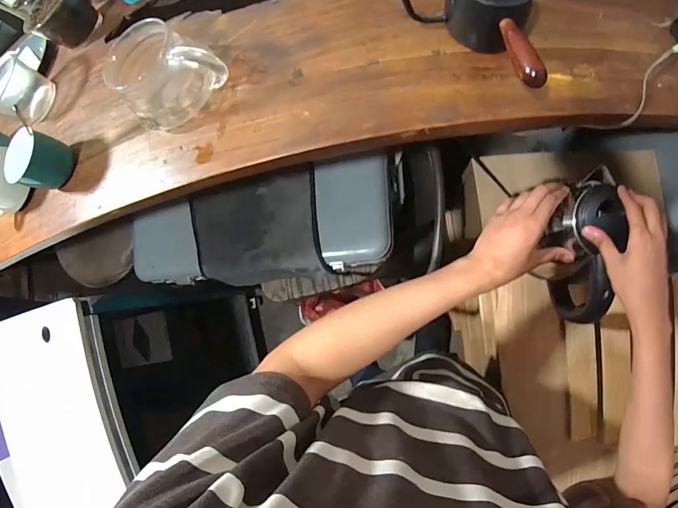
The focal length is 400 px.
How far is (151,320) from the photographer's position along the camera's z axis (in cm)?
115.5

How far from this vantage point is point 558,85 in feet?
1.060

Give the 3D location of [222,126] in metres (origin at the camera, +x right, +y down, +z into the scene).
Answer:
(-0.121, -0.131, 0.380)

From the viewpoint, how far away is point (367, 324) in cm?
38.4

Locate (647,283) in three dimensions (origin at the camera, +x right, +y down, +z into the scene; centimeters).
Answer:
(31.0, 2.3, 31.2)

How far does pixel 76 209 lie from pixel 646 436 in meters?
0.701

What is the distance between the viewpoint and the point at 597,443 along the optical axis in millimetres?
583

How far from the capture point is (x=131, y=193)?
39.9 cm

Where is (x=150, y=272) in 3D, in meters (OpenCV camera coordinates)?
(-0.366, 0.028, 0.706)

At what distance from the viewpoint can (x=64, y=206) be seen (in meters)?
0.420

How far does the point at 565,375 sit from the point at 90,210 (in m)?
0.776

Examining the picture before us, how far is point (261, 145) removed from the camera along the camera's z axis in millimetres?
373

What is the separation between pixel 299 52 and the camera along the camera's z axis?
1.223 ft

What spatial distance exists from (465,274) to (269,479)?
0.290 metres

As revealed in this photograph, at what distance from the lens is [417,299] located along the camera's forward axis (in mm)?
395

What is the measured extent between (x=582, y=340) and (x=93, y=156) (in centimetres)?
79.4
